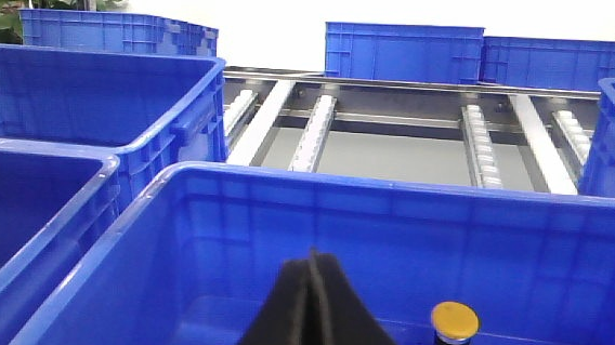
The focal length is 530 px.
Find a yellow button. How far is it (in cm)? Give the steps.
Location: (455, 320)
Edges: (432, 320), (479, 320)
Span in pixels = 479 - 432 = 47 px
Physical span ≈ 3.8 cm
Distance = focal length · physical span / span in pixels = 530 · 3.8 / 47 = 42.9 cm
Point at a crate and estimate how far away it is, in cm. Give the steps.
Location: (365, 51)
Edges: (326, 50), (480, 56)
Span in pixels = √((480 - 326)² + (56 - 50)²) = 154 px
Physical span ≈ 41.2 cm
Distance = focal length · physical span / span in pixels = 530 · 41.2 / 154 = 141.8 cm
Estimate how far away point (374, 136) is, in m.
1.134
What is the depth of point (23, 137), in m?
0.923
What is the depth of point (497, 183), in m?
0.814
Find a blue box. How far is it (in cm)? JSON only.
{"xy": [148, 109], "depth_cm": 86.0}
